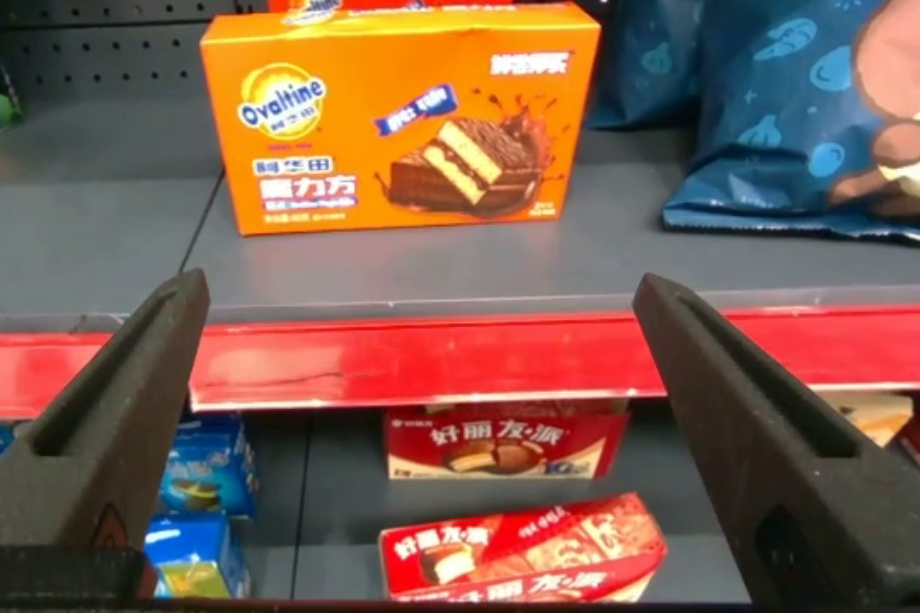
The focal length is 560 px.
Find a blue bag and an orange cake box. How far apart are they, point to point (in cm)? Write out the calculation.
Blue bag: at (815, 160), depth ≈ 26.4 cm
Orange cake box: at (397, 111), depth ≈ 26.7 cm
Offset in the image plane ≈ 20.2 cm
Depth offset = 26.7 − 26.4 = 0.3 cm
Straight-line distance = √(offset in the image plane² + depth offset²) = √(20.2² + 0.3²) = 20.2 cm
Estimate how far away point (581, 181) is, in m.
0.346
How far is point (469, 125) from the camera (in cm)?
27.3
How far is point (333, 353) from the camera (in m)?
0.262
